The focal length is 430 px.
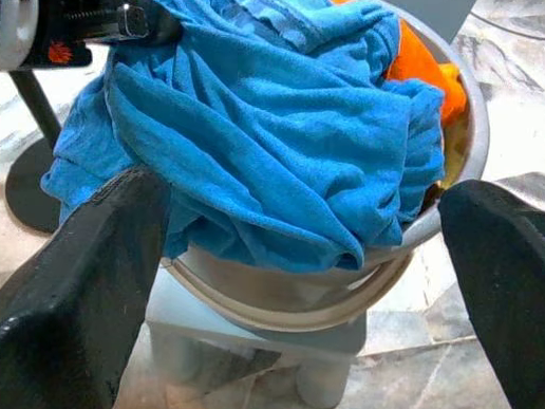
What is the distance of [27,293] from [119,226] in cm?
1.8

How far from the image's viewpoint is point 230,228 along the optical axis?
0.25 m

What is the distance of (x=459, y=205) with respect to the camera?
95mm

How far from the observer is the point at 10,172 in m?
0.96

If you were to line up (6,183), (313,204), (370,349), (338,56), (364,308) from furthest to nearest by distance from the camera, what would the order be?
1. (6,183)
2. (370,349)
3. (364,308)
4. (338,56)
5. (313,204)

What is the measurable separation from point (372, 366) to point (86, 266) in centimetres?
82.2

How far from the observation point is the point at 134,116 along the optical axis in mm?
244

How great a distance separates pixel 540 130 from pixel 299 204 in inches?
46.84

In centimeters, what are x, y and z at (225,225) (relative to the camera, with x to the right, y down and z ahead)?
(-2.7, 1.2, 24.6)

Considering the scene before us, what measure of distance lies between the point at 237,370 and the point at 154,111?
2.140ft

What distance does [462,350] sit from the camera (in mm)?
826

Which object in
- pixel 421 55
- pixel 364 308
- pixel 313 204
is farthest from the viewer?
pixel 364 308

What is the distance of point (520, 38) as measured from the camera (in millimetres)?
1360

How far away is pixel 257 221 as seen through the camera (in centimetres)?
22.4

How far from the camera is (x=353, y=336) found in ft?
1.79

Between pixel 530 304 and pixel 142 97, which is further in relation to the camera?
pixel 142 97

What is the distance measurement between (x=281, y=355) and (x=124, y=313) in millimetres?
772

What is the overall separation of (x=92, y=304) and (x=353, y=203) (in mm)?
191

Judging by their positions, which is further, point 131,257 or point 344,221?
point 344,221

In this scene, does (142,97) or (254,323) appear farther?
(254,323)

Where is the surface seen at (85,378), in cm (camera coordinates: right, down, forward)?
(-2.8, 2.6, 6.5)

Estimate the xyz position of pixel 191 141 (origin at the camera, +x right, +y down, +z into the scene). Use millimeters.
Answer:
(-46, -36, 243)

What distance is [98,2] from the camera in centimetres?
20.8
